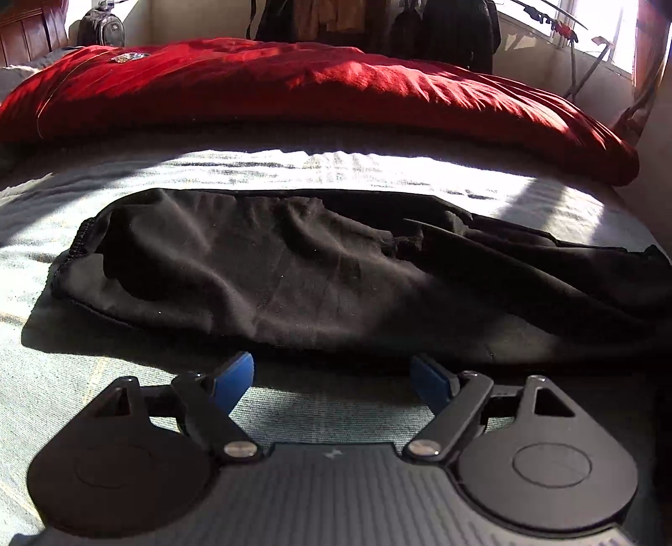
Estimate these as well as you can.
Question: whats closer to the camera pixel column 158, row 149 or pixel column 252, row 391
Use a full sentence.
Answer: Between pixel column 158, row 149 and pixel column 252, row 391, the one that comes first in depth is pixel column 252, row 391.

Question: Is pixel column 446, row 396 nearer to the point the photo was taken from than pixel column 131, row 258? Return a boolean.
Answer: true

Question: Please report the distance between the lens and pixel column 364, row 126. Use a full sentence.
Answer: In this image, the depth of pixel column 364, row 126 is roughly 49.8 cm.

